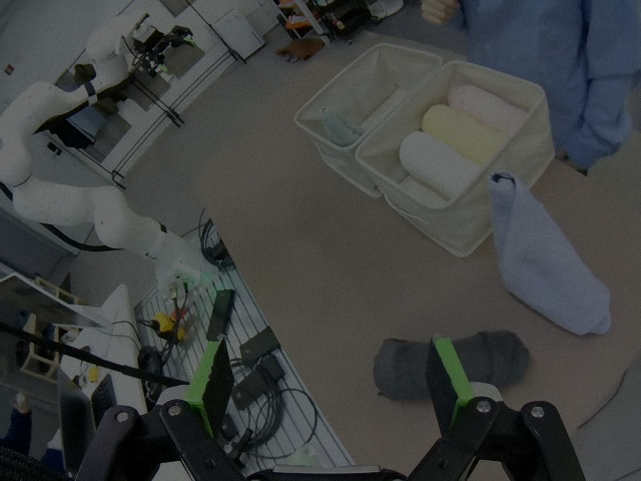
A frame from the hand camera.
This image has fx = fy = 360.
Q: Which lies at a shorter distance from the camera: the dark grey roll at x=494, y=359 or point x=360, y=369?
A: The dark grey roll at x=494, y=359.
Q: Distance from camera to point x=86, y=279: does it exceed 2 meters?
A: Yep.
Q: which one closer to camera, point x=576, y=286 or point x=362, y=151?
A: Point x=576, y=286.
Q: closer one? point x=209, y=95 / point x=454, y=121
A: Point x=454, y=121.
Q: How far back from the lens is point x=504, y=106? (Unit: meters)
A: 0.548 meters.
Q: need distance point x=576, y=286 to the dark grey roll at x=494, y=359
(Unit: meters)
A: 0.144 meters.
